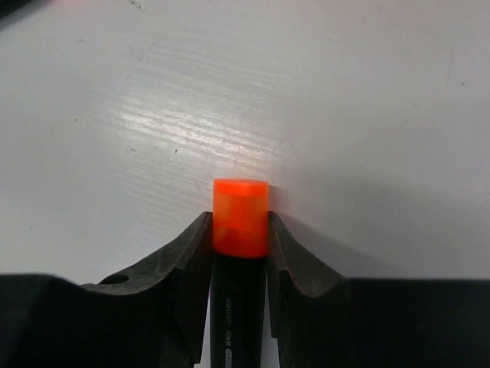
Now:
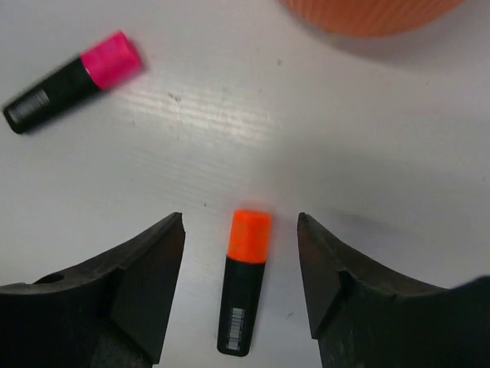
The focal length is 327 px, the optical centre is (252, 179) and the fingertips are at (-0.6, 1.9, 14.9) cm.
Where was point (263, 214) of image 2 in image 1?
[258, 181]
